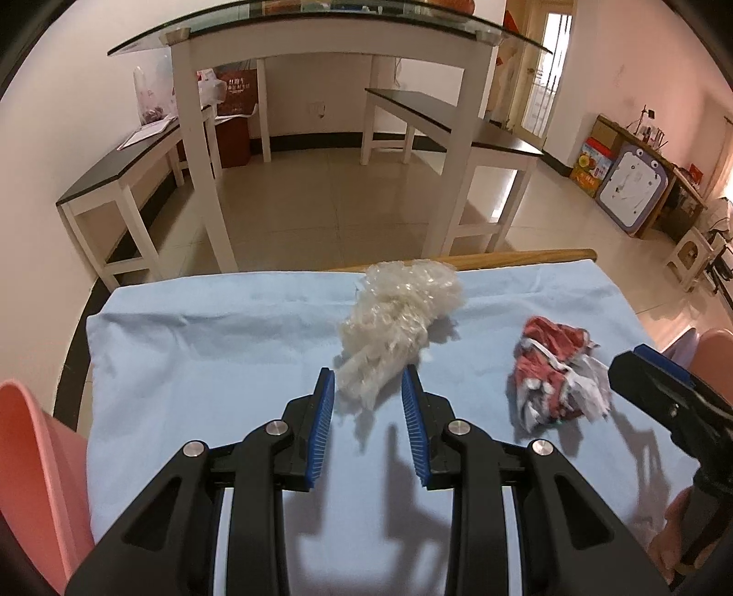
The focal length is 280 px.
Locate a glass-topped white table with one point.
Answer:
[320,27]

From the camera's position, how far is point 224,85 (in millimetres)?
904

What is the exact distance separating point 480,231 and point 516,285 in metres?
0.769

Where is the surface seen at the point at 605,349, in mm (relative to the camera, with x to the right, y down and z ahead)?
(212, 42, 183)

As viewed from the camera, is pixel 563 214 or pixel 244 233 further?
pixel 563 214

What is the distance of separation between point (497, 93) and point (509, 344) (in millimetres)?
3431

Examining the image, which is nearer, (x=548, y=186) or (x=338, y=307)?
(x=338, y=307)

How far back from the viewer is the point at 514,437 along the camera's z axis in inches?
5.64

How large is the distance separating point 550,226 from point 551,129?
5.068ft

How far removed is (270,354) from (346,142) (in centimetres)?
175.4

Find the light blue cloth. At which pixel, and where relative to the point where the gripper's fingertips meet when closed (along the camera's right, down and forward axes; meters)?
[206, 366], offset (-0.100, 0.005, 0.022)

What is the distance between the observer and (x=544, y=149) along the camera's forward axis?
2.093 metres

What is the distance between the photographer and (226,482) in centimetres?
6.2

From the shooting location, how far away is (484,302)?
0.203 meters

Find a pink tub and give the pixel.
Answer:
[32, 458]

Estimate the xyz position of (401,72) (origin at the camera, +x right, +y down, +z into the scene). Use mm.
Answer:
(198, -1341, 1236)

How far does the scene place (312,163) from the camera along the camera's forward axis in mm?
1421

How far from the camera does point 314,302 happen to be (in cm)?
18.3

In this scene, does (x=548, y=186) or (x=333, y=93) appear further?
(x=548, y=186)

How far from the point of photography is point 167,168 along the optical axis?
1.133 metres
